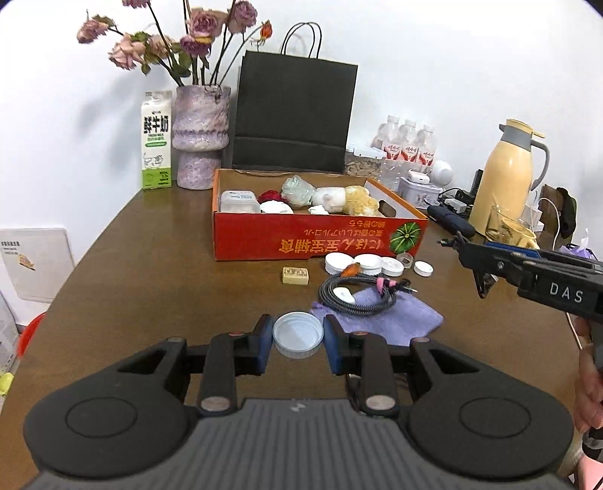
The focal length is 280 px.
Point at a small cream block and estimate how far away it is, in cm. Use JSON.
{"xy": [295, 275], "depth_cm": 34.6}
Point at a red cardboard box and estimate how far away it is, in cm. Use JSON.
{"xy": [320, 238], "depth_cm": 38.3}
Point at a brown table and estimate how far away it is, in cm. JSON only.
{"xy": [132, 264], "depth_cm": 33.4}
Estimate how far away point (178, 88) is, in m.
0.491
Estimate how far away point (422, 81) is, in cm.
64.6
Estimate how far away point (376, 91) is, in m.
0.653
